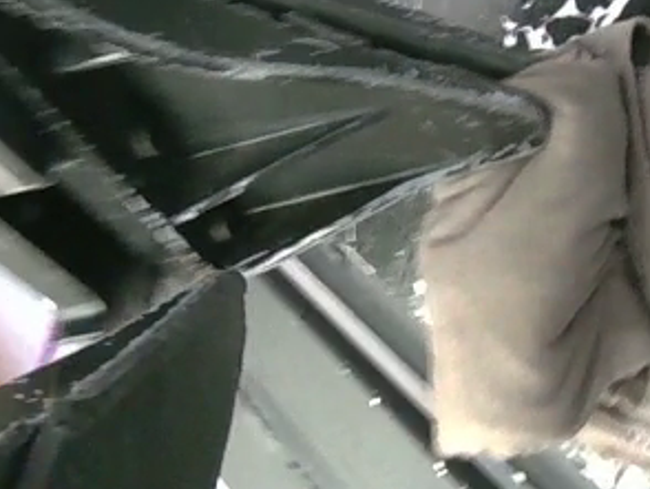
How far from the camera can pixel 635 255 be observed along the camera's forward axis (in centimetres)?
18.4

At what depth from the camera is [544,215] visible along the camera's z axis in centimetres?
17.5

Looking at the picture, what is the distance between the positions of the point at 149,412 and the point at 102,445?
0.013 meters

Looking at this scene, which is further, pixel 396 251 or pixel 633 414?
pixel 396 251

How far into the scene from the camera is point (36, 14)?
14.0 cm

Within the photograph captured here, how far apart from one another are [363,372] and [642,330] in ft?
0.508

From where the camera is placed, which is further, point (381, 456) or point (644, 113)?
point (381, 456)

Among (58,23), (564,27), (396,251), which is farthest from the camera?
(396,251)

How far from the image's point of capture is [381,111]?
17.0cm

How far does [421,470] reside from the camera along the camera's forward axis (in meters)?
0.305

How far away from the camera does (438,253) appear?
189 mm

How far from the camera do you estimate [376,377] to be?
32.2 cm

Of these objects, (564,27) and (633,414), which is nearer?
(633,414)

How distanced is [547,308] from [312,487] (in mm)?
212

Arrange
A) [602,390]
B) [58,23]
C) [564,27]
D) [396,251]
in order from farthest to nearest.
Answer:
1. [396,251]
2. [564,27]
3. [602,390]
4. [58,23]

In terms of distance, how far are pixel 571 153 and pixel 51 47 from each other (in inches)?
3.92

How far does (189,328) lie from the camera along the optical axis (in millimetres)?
128

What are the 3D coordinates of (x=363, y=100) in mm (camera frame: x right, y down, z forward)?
(8, -28, 167)

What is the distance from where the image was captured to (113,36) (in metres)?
0.145

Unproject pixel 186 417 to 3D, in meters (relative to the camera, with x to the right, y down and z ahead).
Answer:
(-0.019, 0.024, 0.128)

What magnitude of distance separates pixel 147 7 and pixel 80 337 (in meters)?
0.074

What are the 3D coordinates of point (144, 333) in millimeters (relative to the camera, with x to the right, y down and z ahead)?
(-23, 12, 122)

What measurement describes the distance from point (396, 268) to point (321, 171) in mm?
114
